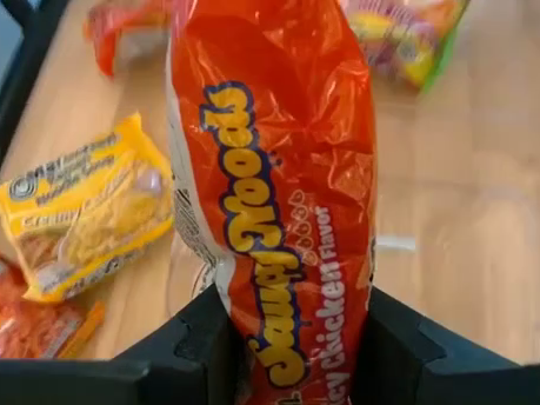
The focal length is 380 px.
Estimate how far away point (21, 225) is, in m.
0.29
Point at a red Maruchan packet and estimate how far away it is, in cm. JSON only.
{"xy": [273, 151], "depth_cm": 6.5}
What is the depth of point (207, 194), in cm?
7.0
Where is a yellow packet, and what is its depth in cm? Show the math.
Position in the image: (85, 210)
Edge pixels: (58, 157), (117, 269)
Apparent size = √((117 − 58)² + (269 − 157)²) = 127 px
True size ≈ 10.5 cm
Depth = focal length × true size ÷ apparent size = 380 × 10.5 ÷ 127 = 31.4 cm
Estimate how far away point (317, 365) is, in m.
0.07
